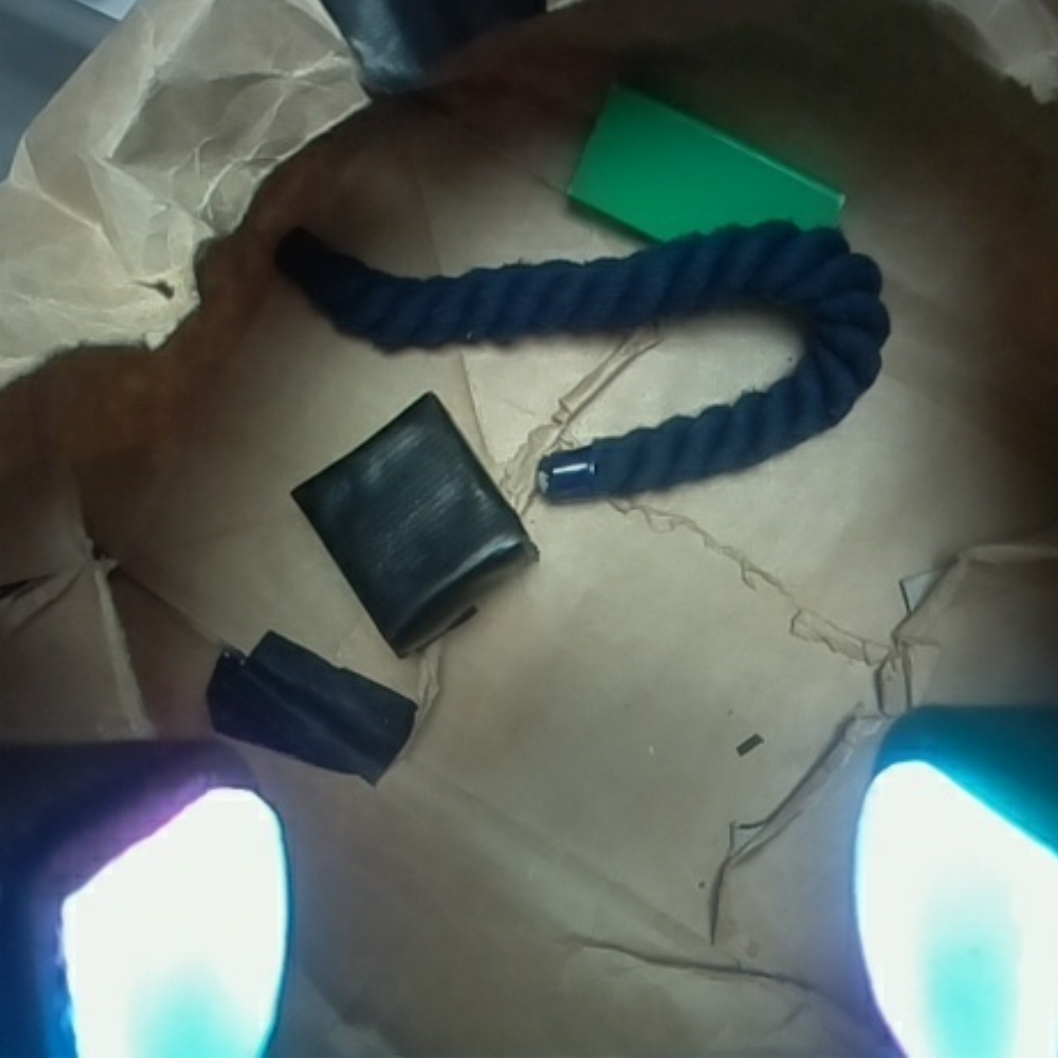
Hey, how wide's the black box at pixel (414, 524)? about 0.040 meters
What depth does the camera see the black box at pixel (414, 524) at? about 0.173 meters
Camera distance of the flat green box at pixel (701, 175)? about 0.173 meters
